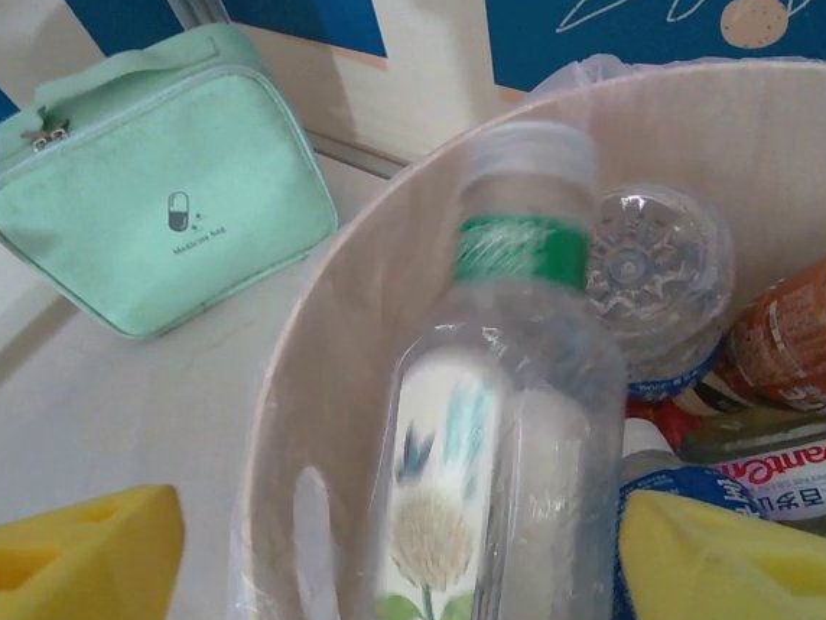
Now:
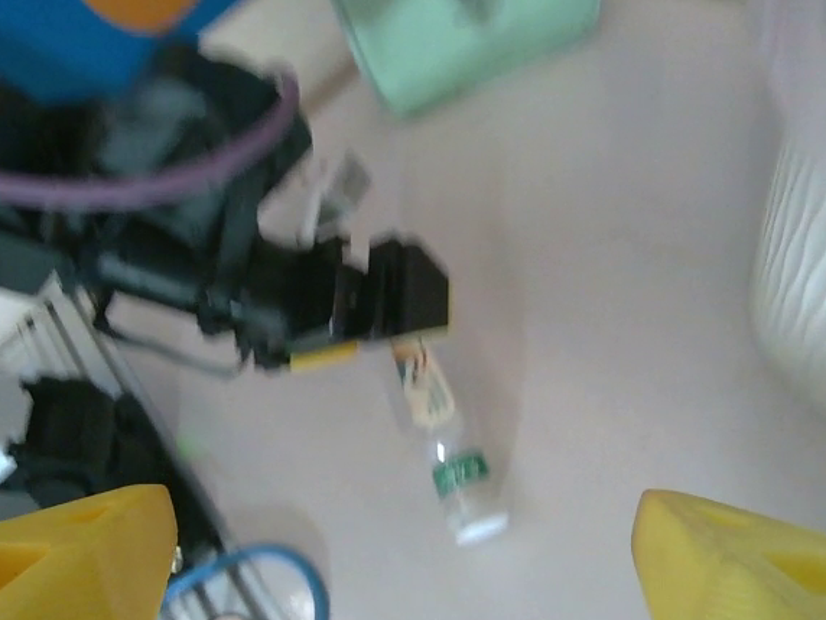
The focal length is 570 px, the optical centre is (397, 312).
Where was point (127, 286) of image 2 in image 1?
out of view
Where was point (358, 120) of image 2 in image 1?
[106, 334]
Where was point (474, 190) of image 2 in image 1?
[213, 429]
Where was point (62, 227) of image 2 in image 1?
out of view
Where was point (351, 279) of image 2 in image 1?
out of view
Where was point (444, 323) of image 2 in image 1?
out of view
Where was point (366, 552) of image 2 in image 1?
out of view
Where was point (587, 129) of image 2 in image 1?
hidden
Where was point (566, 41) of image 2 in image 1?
[309, 246]
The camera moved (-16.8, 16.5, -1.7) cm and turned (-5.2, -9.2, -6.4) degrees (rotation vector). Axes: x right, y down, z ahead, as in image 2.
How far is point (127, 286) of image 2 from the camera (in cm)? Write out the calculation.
In image 1: out of view, so can't triangulate
Depth ≈ 25.3 cm
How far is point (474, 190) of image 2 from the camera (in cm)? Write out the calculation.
In image 1: (213, 429)
Lens distortion: small
With the camera's turn undone = (213, 429) rotated by (5.2, 9.2, 6.4) degrees = (303, 357)
Disparity in x = 303 - 474 = -171 px
Pixels from centre = 303 - 397 = -94 px
Depth = (focal length * move right - pixels from centre * move ahead) / disparity = (570 * (-16.8) - (-94) * (-1.7)) / (-171) = (-9576 - 159.8) / (-171) = -9735.8 / (-171) = 56.9 cm
